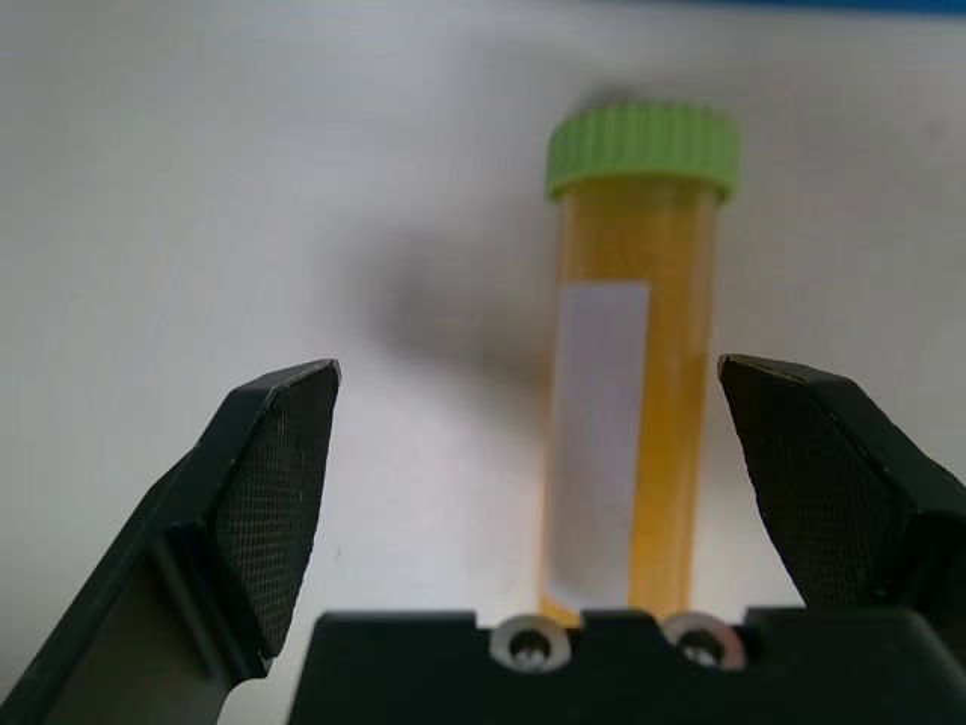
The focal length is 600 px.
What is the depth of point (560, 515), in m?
0.12
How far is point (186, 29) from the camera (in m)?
0.15
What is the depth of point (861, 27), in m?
0.12
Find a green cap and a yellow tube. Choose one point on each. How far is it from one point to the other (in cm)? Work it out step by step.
Green cap: at (631, 136), depth ≈ 10.8 cm
Yellow tube: at (636, 225), depth ≈ 11.0 cm
Offset across the image ≈ 1.6 cm
Depth offset = 11.0 - 10.8 = 0.2 cm
Straight-line distance = sqrt(offset across the image^2 + depth offset^2) = sqrt(1.6^2 + 0.2^2) = 1.6 cm
